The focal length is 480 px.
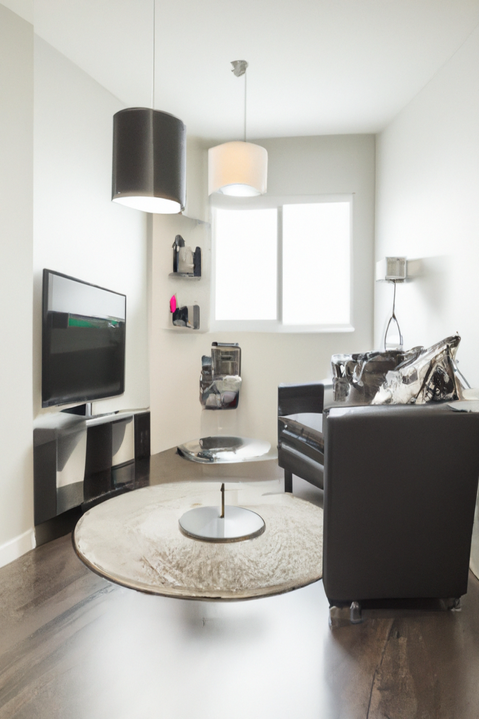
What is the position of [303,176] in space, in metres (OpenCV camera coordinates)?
(0.59, -1.68, 4.39)

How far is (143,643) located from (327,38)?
3183 millimetres

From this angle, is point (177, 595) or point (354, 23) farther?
point (354, 23)

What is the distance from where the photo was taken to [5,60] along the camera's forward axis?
218 cm

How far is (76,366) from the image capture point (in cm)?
282

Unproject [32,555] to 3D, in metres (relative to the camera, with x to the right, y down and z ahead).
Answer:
(-0.98, 0.92, 2.26)

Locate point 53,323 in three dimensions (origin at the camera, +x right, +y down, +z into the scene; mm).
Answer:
(-1004, -196, 2586)

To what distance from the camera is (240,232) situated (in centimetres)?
457

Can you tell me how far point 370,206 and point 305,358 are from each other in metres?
1.50

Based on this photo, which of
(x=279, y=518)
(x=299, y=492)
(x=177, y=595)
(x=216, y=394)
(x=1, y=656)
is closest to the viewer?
(x=1, y=656)

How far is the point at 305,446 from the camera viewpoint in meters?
2.66

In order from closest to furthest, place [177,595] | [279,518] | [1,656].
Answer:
[1,656] < [177,595] < [279,518]

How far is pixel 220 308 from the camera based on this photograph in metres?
4.58

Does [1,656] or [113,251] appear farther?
[113,251]

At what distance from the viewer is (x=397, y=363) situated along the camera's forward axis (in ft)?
10.3

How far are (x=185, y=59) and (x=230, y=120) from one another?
3.18ft

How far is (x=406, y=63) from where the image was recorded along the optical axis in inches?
121

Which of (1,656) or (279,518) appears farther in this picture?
(279,518)

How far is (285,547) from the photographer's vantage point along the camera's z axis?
2229 millimetres

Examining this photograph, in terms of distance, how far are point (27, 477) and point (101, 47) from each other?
8.34ft

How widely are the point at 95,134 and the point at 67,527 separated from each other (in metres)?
2.58

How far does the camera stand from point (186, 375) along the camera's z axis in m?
4.40

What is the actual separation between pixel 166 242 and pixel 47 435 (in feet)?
7.52
